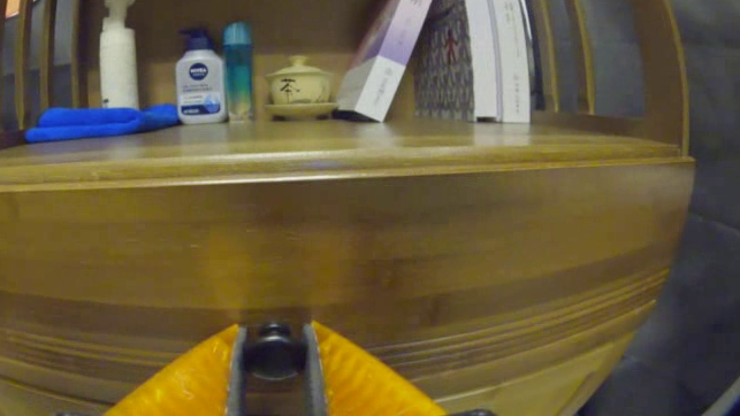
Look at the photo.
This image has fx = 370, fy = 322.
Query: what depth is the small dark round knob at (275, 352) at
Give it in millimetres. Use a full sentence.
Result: The small dark round knob at (275, 352) appears at a camera distance of 123 millimetres.
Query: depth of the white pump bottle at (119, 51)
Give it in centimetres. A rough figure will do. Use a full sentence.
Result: From the lens, the white pump bottle at (119, 51) is about 31 centimetres away.
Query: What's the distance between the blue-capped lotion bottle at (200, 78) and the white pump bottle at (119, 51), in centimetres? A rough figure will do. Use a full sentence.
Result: Between the blue-capped lotion bottle at (200, 78) and the white pump bottle at (119, 51), the distance is 11 centimetres.
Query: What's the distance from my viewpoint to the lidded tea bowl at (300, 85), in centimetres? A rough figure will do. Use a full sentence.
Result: In camera coordinates, the lidded tea bowl at (300, 85) has a depth of 38 centimetres.
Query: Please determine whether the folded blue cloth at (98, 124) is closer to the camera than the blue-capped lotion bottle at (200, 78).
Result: Yes
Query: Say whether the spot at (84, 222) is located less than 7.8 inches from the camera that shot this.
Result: Yes
